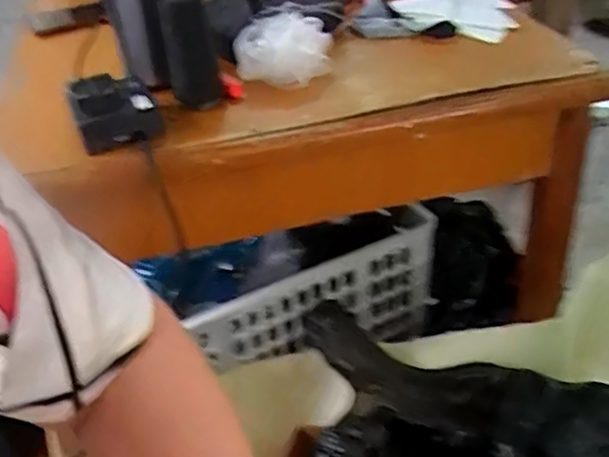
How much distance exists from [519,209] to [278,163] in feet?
2.445

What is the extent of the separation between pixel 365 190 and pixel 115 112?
0.824ft

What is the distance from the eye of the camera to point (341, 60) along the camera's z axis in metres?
0.799

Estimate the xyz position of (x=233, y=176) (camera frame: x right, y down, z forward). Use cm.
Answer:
(-6.4, -4.7, 58.7)

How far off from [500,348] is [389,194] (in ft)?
0.959

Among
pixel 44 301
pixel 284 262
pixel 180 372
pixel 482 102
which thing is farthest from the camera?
pixel 284 262

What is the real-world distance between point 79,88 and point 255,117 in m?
0.159

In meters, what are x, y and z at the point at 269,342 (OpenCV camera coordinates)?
(-0.050, 0.165, 0.946)

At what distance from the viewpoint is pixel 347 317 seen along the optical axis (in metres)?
0.883

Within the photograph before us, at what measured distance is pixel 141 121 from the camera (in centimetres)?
59.4

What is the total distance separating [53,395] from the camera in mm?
327

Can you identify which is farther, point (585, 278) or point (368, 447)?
point (585, 278)

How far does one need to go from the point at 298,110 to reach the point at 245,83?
0.086 metres

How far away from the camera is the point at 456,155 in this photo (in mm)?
632

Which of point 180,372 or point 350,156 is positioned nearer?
point 180,372

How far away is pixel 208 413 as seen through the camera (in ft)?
1.134

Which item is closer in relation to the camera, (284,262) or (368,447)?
(368,447)

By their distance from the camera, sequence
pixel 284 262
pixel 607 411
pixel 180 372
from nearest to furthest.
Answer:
pixel 180 372 → pixel 607 411 → pixel 284 262

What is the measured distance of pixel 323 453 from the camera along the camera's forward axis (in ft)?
2.148

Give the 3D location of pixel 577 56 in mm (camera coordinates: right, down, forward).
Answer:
(283, -179, 657)

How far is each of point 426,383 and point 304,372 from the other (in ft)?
0.592

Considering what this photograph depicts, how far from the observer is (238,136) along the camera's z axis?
1.974 ft

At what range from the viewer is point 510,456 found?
67.1 centimetres
